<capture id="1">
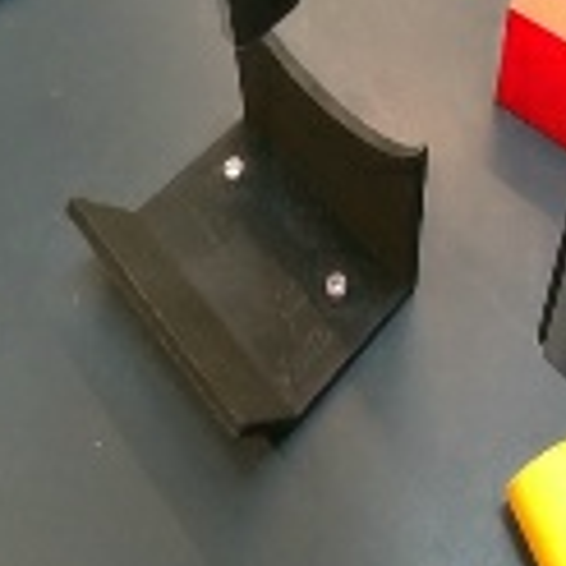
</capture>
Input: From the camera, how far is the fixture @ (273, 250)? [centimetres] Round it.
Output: approximately 35 centimetres
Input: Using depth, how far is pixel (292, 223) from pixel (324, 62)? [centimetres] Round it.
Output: approximately 10 centimetres
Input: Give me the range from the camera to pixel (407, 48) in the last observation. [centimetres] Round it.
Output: approximately 41 centimetres
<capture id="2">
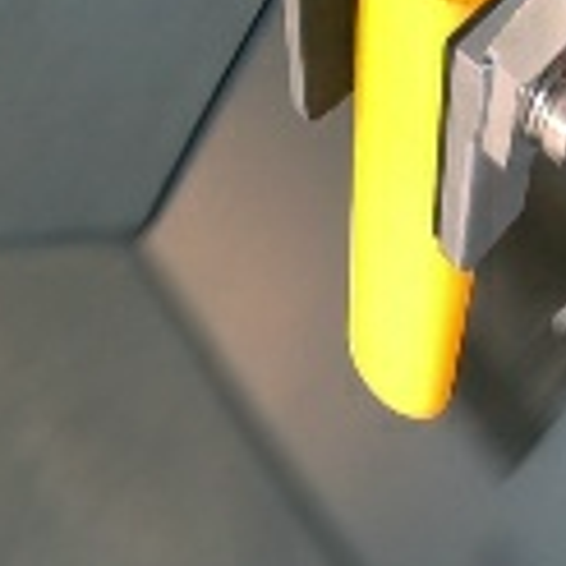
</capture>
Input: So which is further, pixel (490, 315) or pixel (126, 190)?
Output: pixel (126, 190)
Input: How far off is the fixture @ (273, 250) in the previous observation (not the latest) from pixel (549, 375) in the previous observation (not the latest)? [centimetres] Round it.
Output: approximately 14 centimetres
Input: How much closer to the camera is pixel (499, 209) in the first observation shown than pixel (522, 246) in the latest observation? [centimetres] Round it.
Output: 5 centimetres
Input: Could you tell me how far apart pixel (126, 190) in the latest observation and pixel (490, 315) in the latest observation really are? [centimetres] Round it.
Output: approximately 28 centimetres
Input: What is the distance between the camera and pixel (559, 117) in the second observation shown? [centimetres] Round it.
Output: approximately 10 centimetres
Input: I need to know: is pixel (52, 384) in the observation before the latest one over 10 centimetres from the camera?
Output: yes
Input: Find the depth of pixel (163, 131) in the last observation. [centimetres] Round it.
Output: approximately 54 centimetres
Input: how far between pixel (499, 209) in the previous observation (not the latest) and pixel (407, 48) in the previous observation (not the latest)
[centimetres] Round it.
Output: approximately 10 centimetres
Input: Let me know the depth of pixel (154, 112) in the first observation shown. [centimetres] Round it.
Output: approximately 40 centimetres
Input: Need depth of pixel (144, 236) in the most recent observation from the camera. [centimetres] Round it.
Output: approximately 57 centimetres
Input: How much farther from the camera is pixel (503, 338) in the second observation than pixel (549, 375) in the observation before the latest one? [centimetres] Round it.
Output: 10 centimetres
